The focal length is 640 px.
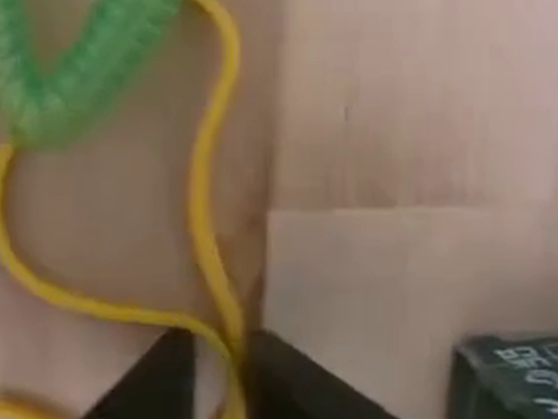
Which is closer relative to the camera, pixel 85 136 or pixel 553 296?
pixel 85 136

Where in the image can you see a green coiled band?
[77, 24]

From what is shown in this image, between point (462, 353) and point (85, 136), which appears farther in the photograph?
point (462, 353)

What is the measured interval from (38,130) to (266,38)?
0.03 meters

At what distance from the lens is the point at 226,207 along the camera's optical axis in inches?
3.84

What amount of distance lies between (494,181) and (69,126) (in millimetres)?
65

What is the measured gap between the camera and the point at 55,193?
92 millimetres

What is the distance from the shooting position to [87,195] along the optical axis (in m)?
0.09

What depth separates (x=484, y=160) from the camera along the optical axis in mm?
103

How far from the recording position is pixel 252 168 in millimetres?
97

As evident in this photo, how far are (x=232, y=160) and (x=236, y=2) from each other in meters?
0.02

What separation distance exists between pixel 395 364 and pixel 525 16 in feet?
0.19

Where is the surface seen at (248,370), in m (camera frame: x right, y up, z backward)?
(-0.005, -0.025, -0.098)

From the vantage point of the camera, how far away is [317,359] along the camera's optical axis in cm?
10.8

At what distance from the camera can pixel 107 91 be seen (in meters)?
0.09

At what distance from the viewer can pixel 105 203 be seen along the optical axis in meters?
0.09

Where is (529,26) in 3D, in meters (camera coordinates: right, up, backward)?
(0.035, 0.026, -0.099)

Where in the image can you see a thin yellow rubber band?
(107, 299)
